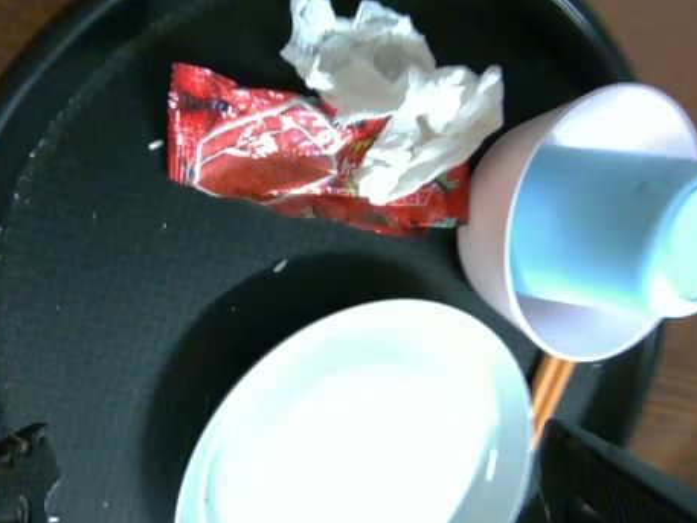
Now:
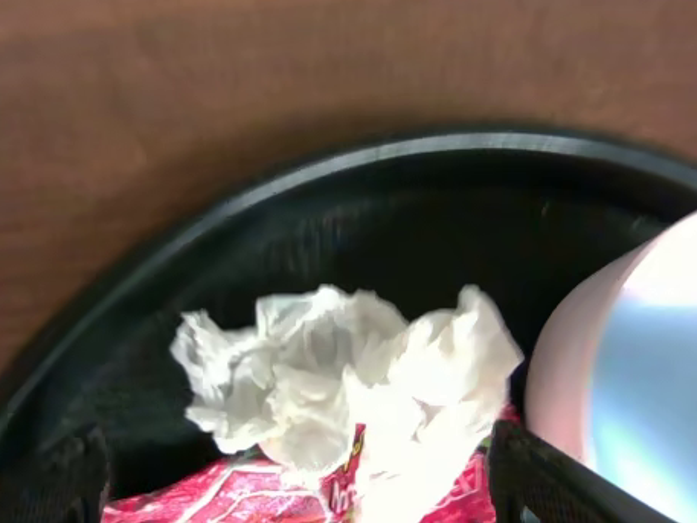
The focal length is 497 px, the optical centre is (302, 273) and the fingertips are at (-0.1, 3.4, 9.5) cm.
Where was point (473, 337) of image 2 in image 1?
[485, 95]
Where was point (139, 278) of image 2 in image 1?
out of view
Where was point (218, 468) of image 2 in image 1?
[290, 96]
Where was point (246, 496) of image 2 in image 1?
[296, 127]
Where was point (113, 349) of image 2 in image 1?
out of view
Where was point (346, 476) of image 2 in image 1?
[354, 155]
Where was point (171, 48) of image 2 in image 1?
out of view
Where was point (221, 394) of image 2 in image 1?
[312, 49]
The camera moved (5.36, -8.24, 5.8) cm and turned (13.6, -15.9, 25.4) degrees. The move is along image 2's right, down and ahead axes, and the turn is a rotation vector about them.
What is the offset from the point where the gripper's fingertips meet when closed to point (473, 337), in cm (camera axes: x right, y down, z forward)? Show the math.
In image 1: (485, 95)
Lens distortion: small
Corrected for the turn = (485, 95) rotated by (-13.6, 15.9, -25.4) degrees = (558, 109)
Shift in y = 109 − 337 = -228 px
Pixels from centre = 109 − 273 = -164 px
Depth = (focal length × move down − pixels from centre × move ahead) ÷ shift = (497 × (-8.24) − (-164) × 5.8) ÷ (-228) = (-4095.28 − (-951.2)) ÷ (-228) = -3144.08 ÷ (-228) = 13.8 cm
Right of the camera = (x − centre x) × depth ÷ focal length = (473 − 302) × 13.8 ÷ 497 = 4.7 cm
Down from the camera = (y − centre y) × depth ÷ focal length = (337 − 273) × 13.8 ÷ 497 = 1.8 cm
Offset = (right, down, depth) − fingertips = (4.7, 1.8, 13.8) − (-0.1, 3.4, 9.5) = (4.8, -1.6, 4.3) cm
Would closing now pinch that exact spot? no
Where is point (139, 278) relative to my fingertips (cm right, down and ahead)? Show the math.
In image 1: out of view, so can't triangulate
Depth by eye ≈ 14.4 cm
Right of the camera = (x − centre x) × depth ÷ focal length = (139 − 302) × 14.4 ÷ 497 = -4.7 cm
Down from the camera = (y − centre y) × depth ÷ focal length = (278 − 273) × 14.4 ÷ 497 = 0.1 cm
Offset = (right, down, depth) − fingertips = (-4.7, 0.1, 14.4) − (-0.1, 3.4, 9.5) = (-4.6, -3.3, 4.9) cm
Would closing now pinch that exact spot? no
